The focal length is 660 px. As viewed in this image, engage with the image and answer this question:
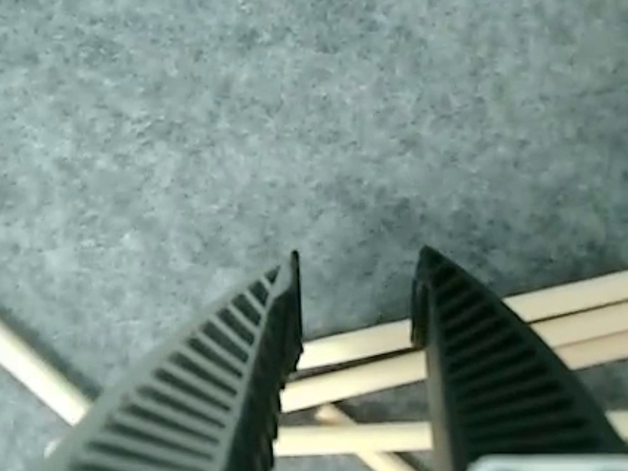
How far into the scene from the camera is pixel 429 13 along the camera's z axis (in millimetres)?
139

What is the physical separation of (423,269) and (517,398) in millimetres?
37

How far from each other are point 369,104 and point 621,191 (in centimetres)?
5.7

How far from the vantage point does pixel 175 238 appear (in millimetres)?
153

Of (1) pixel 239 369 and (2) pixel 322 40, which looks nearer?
(1) pixel 239 369

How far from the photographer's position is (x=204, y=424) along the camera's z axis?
9.0 centimetres

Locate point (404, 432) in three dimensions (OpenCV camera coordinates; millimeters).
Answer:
(19, 42, 144)

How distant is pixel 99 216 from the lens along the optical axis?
0.155 m

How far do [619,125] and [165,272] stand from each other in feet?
0.344

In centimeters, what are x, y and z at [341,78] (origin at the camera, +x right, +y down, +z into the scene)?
(0.6, -3.5, 14.4)

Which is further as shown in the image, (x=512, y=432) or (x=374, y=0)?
(x=374, y=0)

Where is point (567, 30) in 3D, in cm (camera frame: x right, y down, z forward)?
(5.4, -4.4, 13.5)

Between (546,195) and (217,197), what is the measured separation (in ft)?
0.238

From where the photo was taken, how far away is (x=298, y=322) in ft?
0.408

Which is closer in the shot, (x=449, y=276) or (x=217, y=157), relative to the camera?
(x=449, y=276)

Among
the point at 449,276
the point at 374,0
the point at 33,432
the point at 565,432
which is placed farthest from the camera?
the point at 33,432

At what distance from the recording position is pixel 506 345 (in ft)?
0.331

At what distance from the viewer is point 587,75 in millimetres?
136

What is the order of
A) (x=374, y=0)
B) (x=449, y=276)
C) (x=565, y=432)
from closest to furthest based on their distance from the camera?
(x=565, y=432) → (x=449, y=276) → (x=374, y=0)

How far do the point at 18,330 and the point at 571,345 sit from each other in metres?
0.124

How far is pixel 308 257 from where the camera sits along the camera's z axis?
0.149 m

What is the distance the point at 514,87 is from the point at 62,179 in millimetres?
103

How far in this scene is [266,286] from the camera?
11.9 cm
